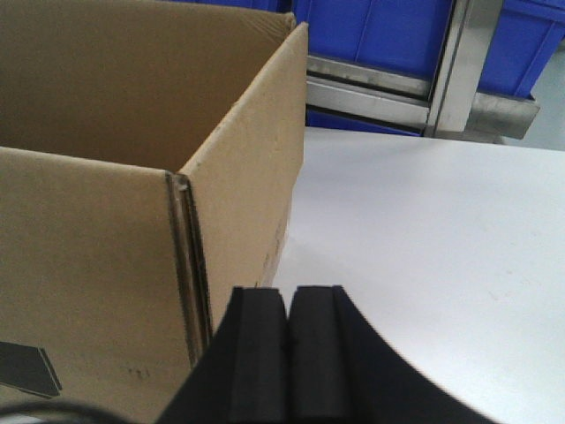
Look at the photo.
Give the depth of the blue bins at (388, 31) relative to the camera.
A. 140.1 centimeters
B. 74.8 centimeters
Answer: B
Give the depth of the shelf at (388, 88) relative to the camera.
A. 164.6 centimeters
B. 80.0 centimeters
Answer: B
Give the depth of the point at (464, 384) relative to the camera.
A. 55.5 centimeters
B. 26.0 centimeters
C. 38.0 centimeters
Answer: C
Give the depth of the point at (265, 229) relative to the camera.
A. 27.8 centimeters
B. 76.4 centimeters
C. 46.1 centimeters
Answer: A
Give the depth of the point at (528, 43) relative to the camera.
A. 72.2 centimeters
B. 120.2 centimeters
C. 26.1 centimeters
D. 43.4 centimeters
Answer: A
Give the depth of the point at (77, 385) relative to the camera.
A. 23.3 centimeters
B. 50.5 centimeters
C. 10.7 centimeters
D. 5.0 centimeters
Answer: A
